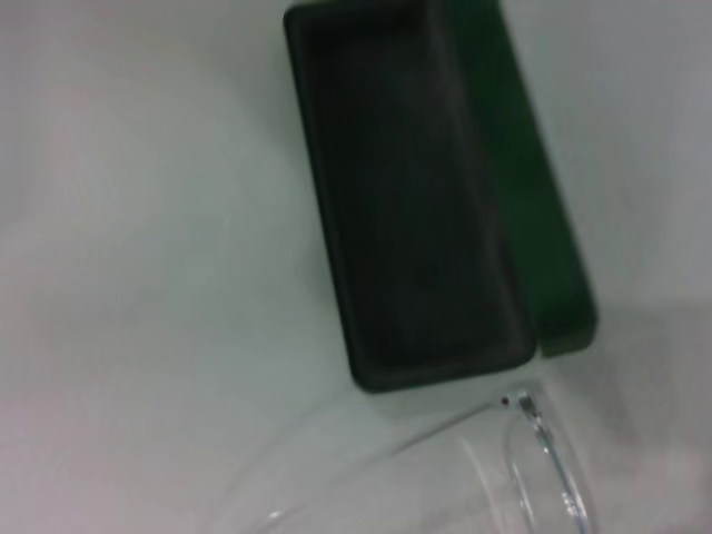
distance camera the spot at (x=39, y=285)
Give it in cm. 26.3 cm
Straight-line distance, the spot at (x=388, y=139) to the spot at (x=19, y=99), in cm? 15.6 cm
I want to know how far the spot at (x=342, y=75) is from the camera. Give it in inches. 11.4 in
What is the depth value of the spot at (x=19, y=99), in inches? 11.3 in
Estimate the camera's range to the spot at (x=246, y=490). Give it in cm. 24.5 cm
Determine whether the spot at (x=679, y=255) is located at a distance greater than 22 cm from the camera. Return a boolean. true
